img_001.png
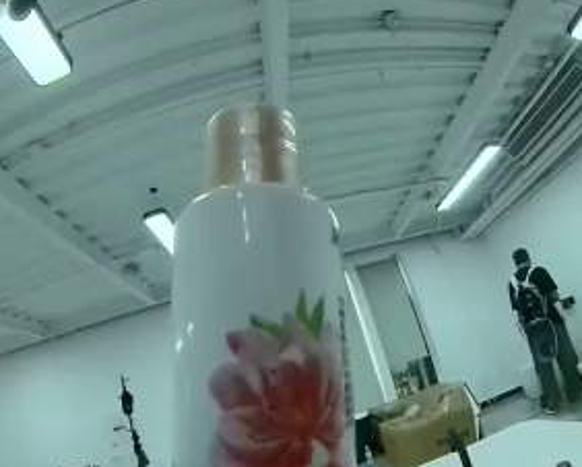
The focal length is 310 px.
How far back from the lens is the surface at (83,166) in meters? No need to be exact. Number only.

2.1

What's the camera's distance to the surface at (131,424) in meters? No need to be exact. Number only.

2.9

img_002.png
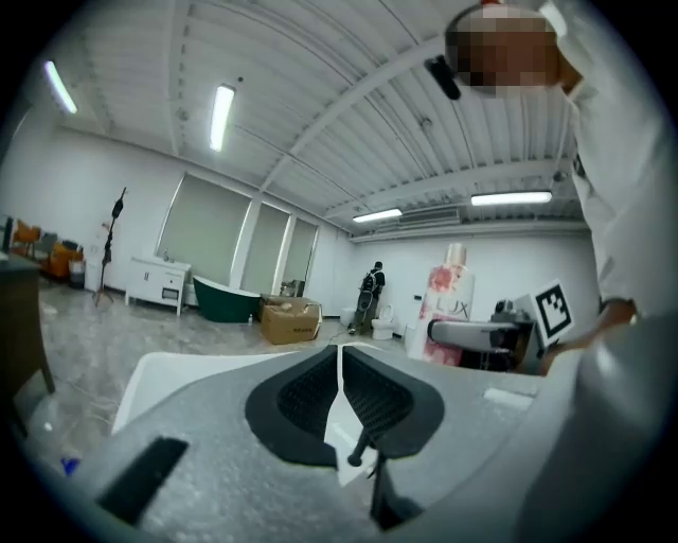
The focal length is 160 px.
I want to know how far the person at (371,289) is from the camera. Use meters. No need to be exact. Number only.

3.8

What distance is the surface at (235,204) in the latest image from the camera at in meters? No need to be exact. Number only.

3.1

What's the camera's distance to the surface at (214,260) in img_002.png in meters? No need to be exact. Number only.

2.9

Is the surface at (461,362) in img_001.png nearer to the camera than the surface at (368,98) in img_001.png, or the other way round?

surface at (368,98) in img_001.png

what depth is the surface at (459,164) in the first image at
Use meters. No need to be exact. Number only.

3.6

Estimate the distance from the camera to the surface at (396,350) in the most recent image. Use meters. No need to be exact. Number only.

2.8

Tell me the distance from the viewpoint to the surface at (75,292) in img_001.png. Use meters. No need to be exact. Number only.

3.4

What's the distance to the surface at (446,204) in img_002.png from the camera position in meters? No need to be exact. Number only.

2.5

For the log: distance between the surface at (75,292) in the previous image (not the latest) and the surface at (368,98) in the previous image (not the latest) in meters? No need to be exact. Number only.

3.9

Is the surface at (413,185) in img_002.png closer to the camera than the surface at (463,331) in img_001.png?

yes

